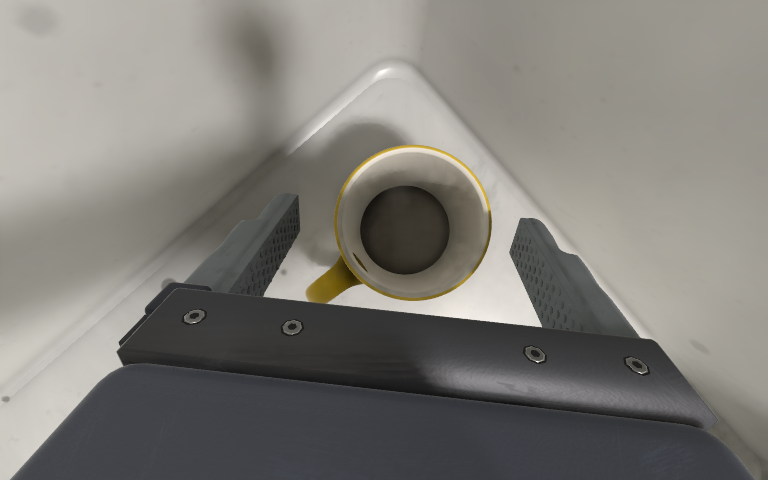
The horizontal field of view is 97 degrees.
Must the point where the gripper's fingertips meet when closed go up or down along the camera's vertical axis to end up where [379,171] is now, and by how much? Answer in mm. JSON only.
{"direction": "up", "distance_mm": 32}

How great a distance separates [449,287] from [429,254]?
0.295 feet

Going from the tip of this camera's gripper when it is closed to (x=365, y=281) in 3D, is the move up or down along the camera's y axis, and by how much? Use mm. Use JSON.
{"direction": "down", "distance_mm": 29}

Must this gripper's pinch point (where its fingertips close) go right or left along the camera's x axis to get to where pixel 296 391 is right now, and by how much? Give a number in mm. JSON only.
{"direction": "left", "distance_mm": 26}

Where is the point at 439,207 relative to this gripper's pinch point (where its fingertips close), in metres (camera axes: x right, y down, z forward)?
(0.032, -0.017, 0.097)

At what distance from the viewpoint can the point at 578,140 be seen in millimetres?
178

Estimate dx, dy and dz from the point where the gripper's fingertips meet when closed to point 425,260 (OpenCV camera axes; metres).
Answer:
(0.021, 0.023, 0.096)

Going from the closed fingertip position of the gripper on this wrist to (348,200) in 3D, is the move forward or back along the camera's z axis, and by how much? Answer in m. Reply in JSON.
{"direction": "forward", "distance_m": 0.019}

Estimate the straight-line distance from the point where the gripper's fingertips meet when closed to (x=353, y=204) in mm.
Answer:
50

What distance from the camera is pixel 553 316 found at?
0.12 m

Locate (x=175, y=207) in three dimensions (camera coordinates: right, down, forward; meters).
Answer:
(-0.143, -0.022, 0.233)

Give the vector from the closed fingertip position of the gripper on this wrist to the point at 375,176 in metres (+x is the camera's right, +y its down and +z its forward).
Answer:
(-0.016, -0.030, 0.038)

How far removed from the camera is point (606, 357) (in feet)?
0.23

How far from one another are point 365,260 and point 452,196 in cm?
7.0

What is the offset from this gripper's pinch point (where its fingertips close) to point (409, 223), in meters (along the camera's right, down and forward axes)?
(0.009, -0.005, 0.097)

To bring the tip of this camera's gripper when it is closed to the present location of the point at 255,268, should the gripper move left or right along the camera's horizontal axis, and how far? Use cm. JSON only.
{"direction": "left", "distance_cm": 5.5}

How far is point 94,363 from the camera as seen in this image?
0.885ft

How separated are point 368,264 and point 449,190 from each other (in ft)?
0.23

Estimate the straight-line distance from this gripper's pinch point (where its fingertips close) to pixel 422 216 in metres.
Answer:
0.10

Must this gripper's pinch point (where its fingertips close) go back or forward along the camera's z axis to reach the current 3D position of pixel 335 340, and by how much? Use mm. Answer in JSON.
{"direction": "back", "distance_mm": 94}
